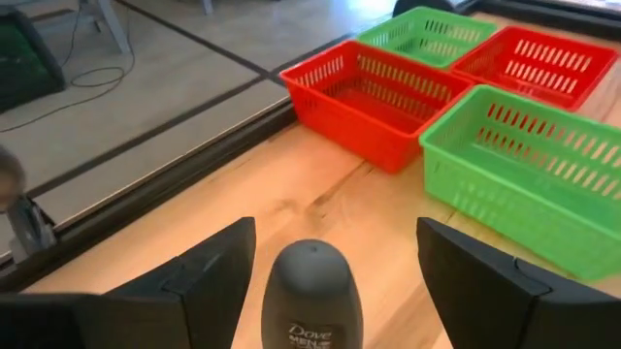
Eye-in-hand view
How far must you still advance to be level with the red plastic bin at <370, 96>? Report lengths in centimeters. 28.5 cm along the approach axis.
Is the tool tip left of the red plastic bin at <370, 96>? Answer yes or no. yes
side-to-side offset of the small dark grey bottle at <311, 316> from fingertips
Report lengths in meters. Close to 0.010 m to the left.
